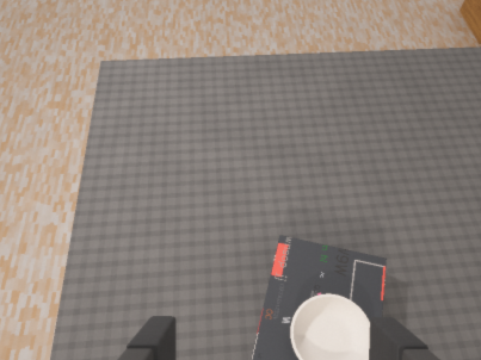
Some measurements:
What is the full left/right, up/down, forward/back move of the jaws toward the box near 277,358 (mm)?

20 millimeters to the right, then 112 millimeters down, then 252 millimeters forward

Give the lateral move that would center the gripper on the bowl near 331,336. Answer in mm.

80 millimeters to the right

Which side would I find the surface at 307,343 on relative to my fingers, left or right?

right

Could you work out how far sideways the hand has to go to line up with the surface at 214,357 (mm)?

50 millimeters to the left

